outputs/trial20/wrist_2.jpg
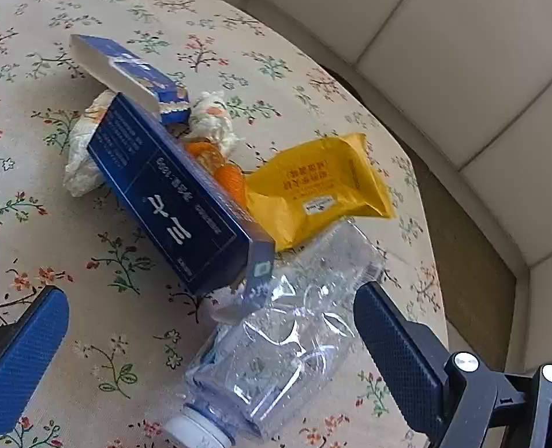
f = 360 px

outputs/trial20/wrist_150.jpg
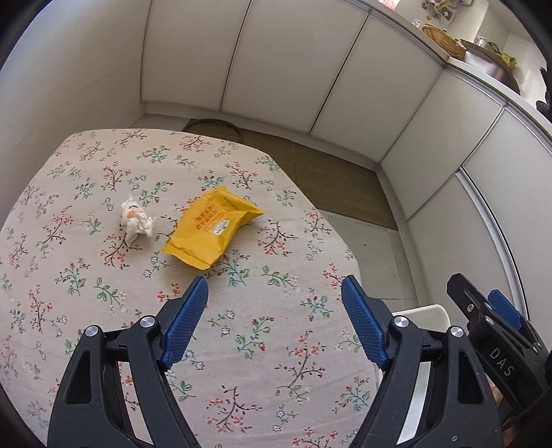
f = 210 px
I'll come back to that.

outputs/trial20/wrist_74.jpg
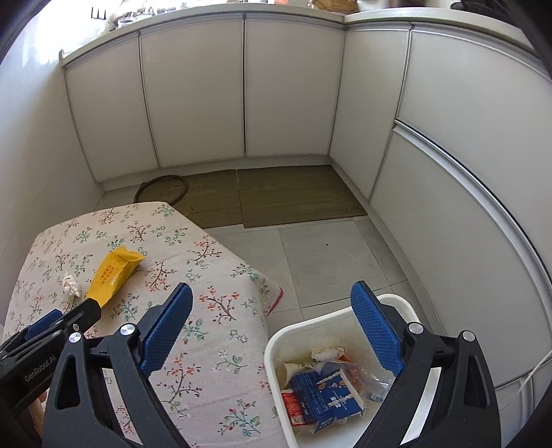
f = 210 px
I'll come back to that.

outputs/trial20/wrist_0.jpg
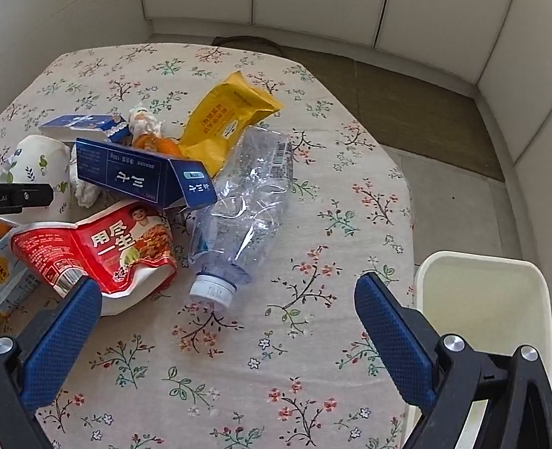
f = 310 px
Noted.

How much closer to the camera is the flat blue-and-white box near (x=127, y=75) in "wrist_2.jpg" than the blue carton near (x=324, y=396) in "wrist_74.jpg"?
3.4in
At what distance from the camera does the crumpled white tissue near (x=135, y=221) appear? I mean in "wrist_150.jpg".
7.8in
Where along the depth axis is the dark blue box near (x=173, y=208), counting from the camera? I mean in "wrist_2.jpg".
6.3in
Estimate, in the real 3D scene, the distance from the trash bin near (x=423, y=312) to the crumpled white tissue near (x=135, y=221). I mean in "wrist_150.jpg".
17.9in
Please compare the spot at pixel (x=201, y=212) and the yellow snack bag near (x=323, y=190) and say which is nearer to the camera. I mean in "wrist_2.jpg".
the spot at pixel (x=201, y=212)
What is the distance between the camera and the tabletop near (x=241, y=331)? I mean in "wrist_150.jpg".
7.8in
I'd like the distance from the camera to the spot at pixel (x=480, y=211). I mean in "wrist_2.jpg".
36.6in
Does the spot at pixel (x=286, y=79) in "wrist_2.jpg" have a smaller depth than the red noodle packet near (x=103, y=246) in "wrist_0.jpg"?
no
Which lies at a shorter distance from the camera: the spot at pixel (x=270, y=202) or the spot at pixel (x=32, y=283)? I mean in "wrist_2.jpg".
the spot at pixel (x=32, y=283)
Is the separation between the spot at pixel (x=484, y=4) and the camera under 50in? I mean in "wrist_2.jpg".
yes
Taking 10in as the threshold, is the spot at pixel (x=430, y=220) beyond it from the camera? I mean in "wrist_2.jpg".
yes
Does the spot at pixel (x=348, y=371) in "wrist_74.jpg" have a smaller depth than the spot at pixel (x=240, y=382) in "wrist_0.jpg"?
no
